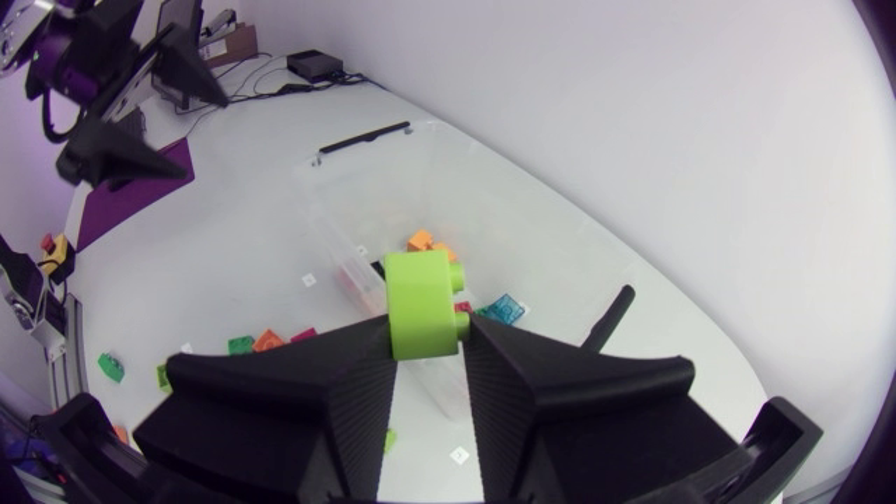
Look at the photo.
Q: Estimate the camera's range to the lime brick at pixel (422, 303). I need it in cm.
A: 9.2 cm
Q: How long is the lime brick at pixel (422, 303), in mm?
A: 33 mm
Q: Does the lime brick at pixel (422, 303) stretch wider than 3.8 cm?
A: nope
